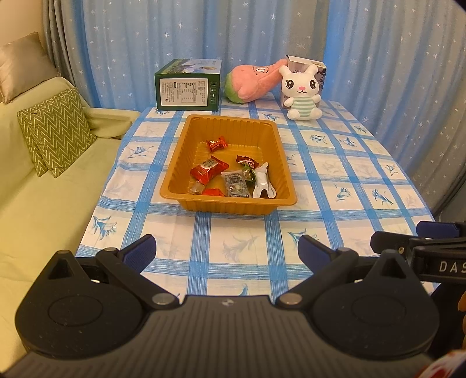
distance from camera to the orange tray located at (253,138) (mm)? around 526 mm
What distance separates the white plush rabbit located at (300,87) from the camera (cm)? around 59.6 cm
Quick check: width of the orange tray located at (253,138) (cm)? around 21.3 cm
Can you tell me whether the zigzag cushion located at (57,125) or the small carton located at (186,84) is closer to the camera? the small carton
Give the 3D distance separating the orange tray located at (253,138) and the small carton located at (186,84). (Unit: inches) around 11.0 in
